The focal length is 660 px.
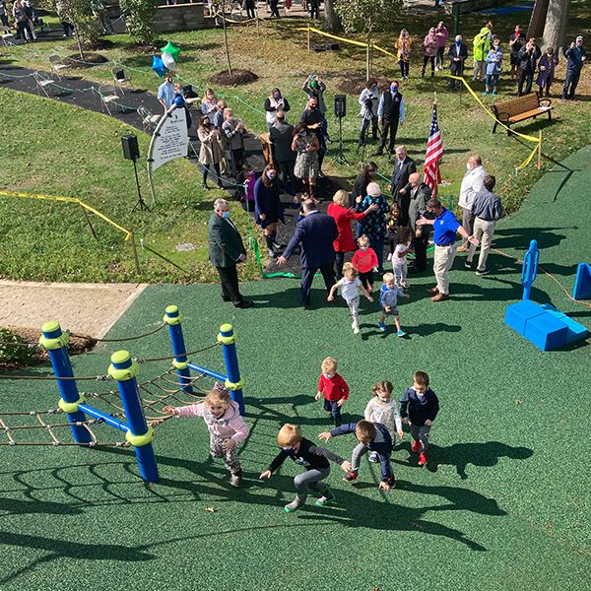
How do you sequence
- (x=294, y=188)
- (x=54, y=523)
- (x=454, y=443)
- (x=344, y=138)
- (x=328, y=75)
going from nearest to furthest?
(x=54, y=523) < (x=454, y=443) < (x=294, y=188) < (x=344, y=138) < (x=328, y=75)

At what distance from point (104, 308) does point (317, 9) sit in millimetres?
23341

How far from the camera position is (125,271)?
42.1 ft

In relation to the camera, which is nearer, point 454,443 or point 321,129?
point 454,443

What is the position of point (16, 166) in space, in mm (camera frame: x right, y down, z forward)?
(-7547, -3474, 17734)

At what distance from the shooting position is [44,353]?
1045cm

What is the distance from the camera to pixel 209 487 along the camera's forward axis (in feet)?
24.4

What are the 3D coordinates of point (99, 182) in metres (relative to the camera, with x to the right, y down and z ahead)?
(-4.90, -2.83, 16.45)

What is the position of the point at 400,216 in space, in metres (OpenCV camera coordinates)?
(1.91, -1.44, 11.95)

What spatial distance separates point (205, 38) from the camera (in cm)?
2766

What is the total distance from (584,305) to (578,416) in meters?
2.96

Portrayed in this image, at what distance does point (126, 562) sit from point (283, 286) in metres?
6.41

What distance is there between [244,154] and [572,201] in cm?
815

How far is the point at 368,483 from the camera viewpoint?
24.7 feet

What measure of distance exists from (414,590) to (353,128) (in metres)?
14.5

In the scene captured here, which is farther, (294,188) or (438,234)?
(294,188)

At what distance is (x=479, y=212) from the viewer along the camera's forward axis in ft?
36.8

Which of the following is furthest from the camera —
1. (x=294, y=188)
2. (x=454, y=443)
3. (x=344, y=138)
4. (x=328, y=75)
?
(x=328, y=75)

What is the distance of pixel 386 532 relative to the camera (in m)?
6.79

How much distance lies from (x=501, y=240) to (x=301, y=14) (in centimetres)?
2281

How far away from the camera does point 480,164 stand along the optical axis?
11.8 metres

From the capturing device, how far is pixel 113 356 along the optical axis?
6.57 metres
